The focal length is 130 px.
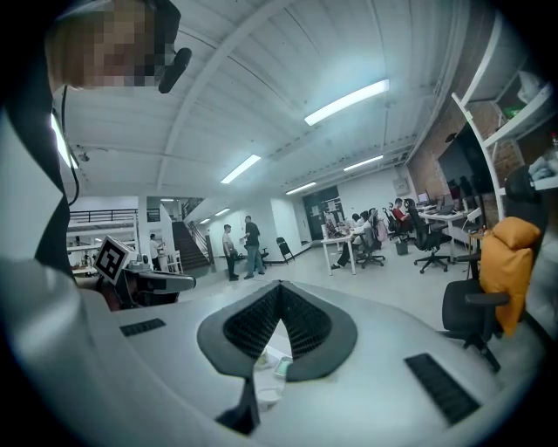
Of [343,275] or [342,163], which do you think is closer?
[343,275]

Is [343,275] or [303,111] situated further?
[343,275]

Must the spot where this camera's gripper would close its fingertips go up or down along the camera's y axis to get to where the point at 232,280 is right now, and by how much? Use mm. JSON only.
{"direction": "down", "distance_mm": 1736}

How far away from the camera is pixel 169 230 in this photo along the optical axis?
4125mm

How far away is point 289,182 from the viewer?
4.871 metres

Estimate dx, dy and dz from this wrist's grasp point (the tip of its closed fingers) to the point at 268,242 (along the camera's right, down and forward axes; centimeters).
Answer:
(-47.8, 80.7, 451.5)

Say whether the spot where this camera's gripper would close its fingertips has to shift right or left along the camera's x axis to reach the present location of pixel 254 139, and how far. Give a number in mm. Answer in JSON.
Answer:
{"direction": "left", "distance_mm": 506}

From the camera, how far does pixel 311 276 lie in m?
2.734

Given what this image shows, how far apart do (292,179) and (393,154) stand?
3539 mm

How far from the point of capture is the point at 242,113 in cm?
159.2

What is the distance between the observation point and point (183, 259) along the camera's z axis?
14.769 feet

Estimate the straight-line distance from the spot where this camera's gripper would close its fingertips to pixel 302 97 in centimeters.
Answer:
224.4

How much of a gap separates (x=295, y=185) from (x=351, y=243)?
2.968m

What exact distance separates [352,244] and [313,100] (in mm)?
2745

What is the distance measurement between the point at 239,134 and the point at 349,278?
323.5cm

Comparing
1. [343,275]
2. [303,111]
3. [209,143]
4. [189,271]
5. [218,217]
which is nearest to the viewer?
[303,111]

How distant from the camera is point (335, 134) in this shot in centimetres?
244.9

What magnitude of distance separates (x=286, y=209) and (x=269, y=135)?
3.270 m

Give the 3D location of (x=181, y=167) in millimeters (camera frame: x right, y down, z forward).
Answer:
(-2183, -1111, 2372)

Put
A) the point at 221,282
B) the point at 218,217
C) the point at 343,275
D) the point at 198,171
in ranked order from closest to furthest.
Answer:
1. the point at 343,275
2. the point at 198,171
3. the point at 221,282
4. the point at 218,217

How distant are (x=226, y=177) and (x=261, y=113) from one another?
1446mm

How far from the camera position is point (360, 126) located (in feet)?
7.213

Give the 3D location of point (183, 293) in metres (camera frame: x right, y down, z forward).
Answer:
(-2.529, 1.950, 2.658)

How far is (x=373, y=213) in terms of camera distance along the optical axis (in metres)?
2.308

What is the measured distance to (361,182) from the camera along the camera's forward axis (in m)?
4.376

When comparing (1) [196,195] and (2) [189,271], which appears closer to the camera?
(1) [196,195]

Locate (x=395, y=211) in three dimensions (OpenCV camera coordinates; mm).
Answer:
(3007, -168, 2857)
